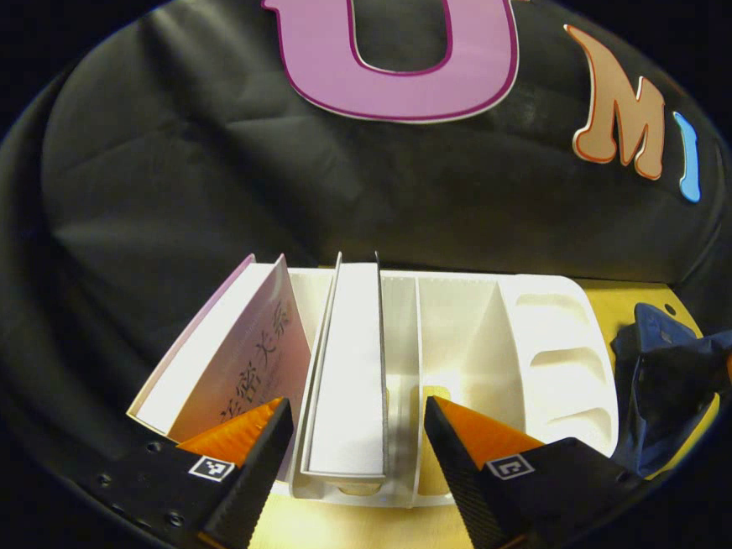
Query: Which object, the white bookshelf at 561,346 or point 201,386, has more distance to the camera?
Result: The white bookshelf at 561,346.
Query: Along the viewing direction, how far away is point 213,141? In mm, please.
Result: About 294 millimetres.
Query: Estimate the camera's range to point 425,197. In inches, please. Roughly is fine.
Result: About 14 inches.
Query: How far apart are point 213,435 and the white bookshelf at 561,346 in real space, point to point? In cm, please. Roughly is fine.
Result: About 27 centimetres.
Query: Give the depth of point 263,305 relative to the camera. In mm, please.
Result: About 161 millimetres.
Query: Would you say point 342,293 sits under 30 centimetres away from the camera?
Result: Yep.
